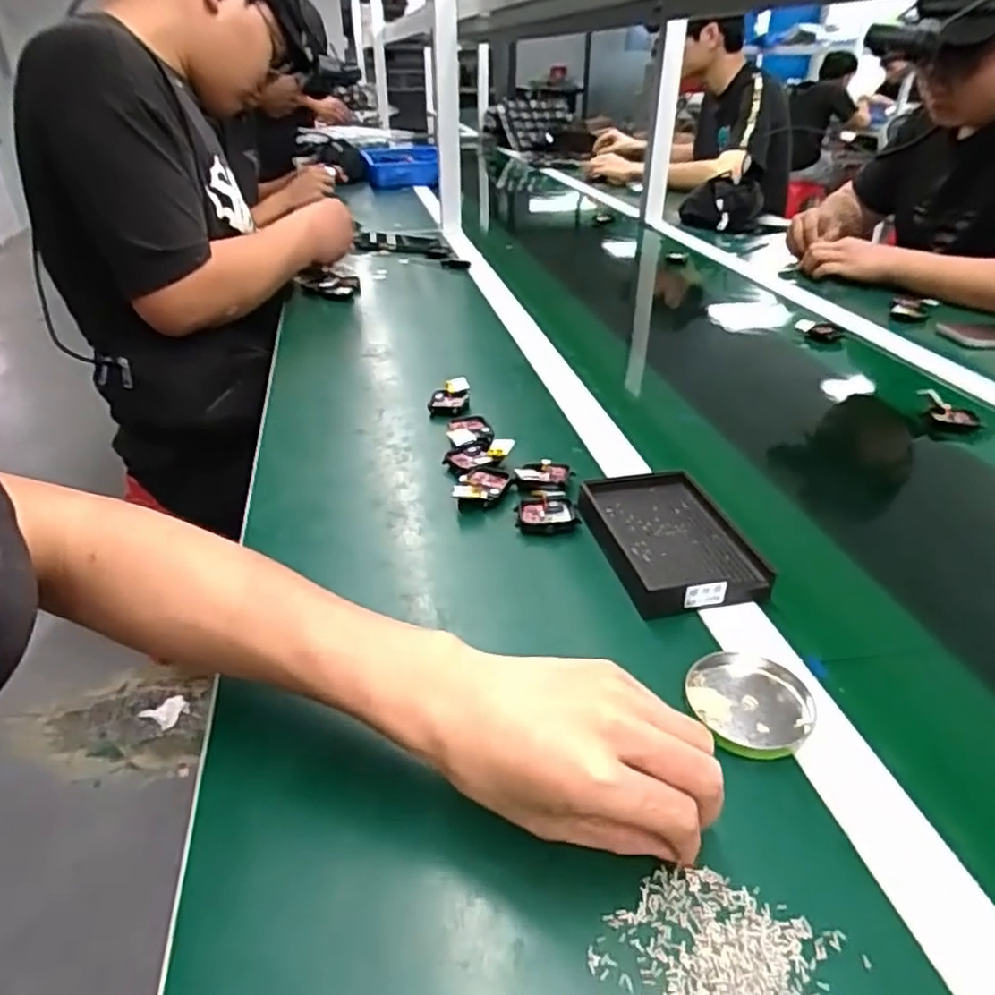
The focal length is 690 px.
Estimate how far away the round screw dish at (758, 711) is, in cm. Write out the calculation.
Opposite edges: (686, 702), (814, 702)
True size ≈ 7.0 cm
Apparent size = 814 - 686 = 128 px
Distance = focal length · true size / apparent size = 690 · 7.0 / 128 = 37.7 cm
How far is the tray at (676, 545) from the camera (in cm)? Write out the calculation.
Opposite edges: (580, 486), (767, 598)
True size ≈ 15.6 cm
Apparent size = √((767 - 580)² + (598 - 486)²) = 218 px
Distance = focal length · true size / apparent size = 690 · 15.6 / 218 = 49.4 cm
